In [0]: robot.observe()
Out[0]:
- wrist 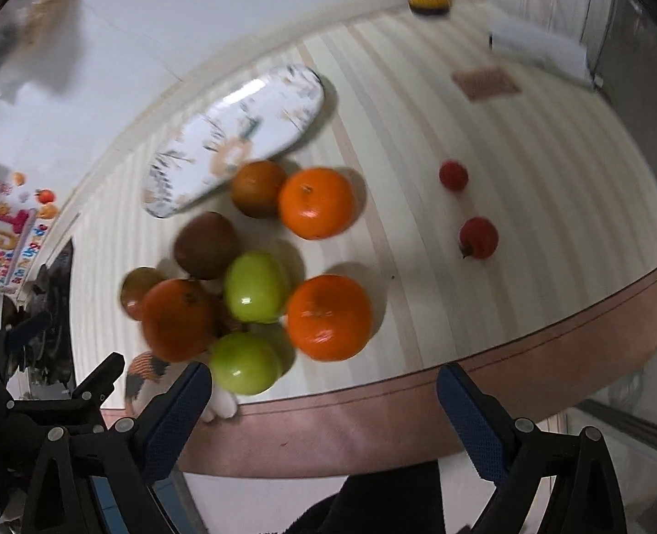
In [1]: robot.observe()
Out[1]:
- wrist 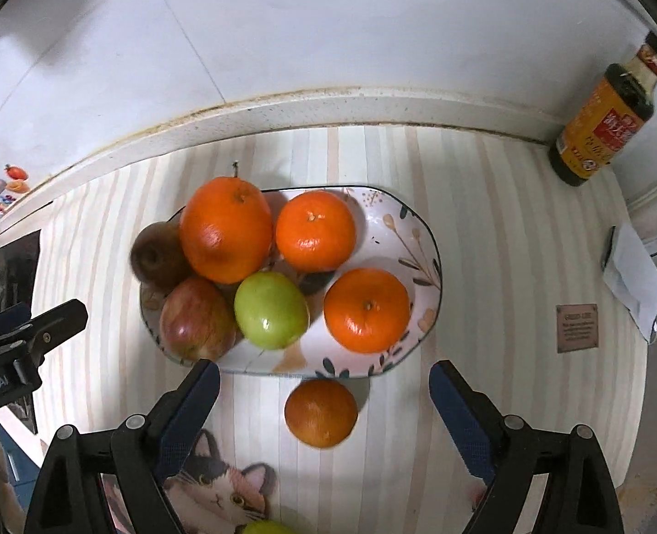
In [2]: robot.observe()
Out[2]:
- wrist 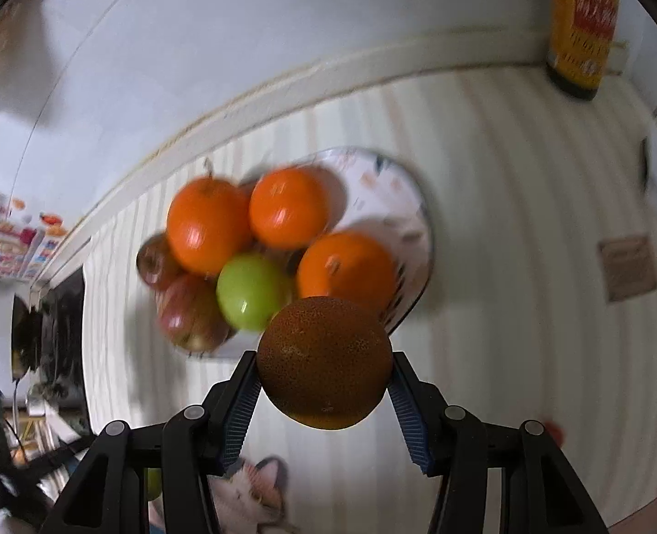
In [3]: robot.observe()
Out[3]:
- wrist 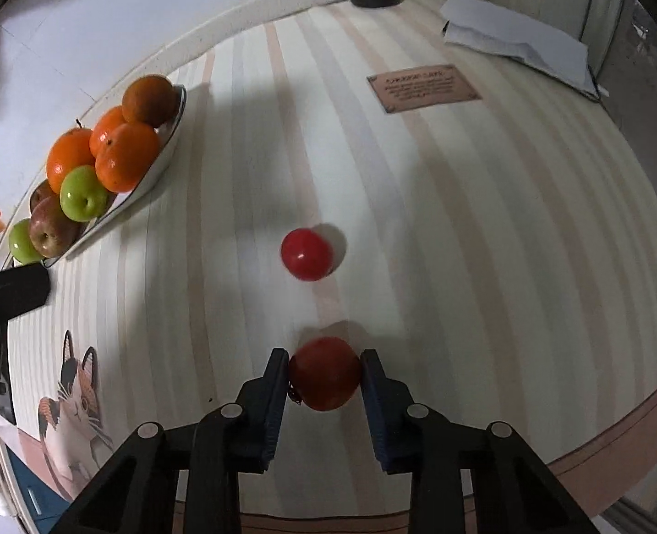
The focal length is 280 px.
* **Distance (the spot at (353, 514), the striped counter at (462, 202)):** 7.0 in
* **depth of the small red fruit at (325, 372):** 4.3 in
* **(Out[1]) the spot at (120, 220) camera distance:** 11.8 in
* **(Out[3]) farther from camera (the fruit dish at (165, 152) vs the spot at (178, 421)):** The fruit dish at (165, 152)
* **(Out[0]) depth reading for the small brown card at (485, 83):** 9.2 in
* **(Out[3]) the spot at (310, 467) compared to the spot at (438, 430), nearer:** The spot at (438, 430)
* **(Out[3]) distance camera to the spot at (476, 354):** 4.6 in
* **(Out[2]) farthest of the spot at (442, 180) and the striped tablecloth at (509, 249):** The spot at (442, 180)
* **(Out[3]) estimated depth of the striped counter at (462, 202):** 5.5 in
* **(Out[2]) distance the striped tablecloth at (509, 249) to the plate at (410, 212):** 3.1 in
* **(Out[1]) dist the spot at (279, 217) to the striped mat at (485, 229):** 7.6 in
